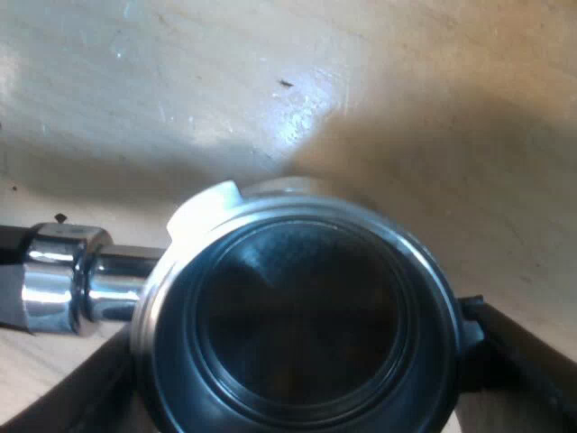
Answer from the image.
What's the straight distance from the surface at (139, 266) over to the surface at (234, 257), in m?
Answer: 0.024 metres
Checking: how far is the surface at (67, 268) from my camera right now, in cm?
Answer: 12.0 centimetres
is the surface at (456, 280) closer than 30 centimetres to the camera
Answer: yes
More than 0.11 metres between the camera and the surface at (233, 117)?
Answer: yes
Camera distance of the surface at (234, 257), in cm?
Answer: 11.7 centimetres
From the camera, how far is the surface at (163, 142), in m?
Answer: 0.184 metres
